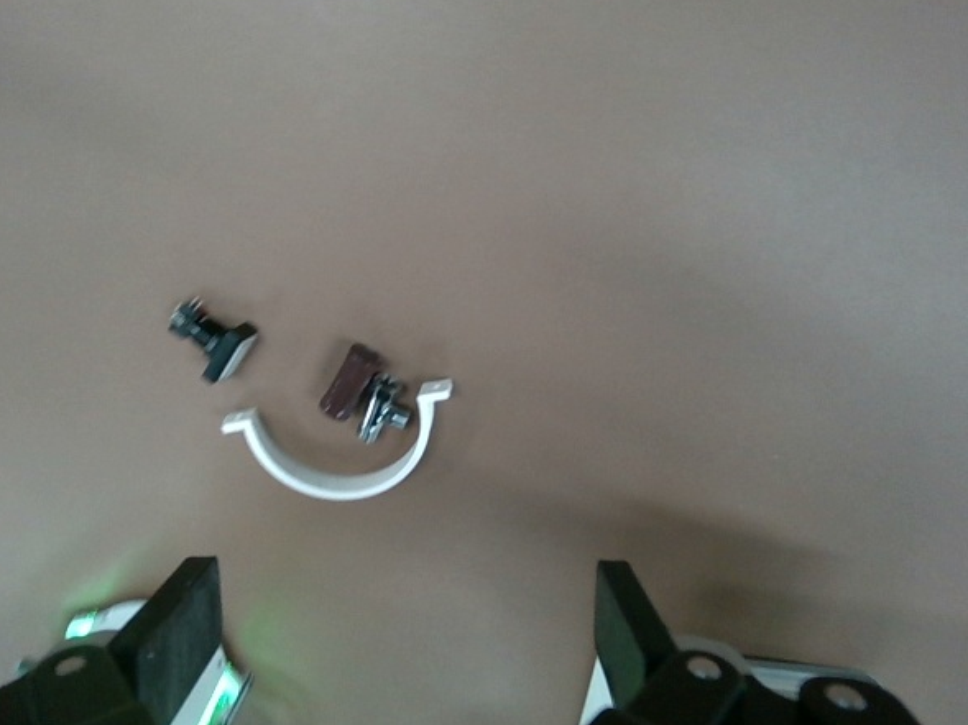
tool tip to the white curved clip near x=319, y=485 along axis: 39.5 centimetres
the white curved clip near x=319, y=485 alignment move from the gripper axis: left by 10.4 centimetres, down by 9.0 centimetres
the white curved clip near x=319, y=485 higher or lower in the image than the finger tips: higher
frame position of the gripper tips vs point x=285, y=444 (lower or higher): lower
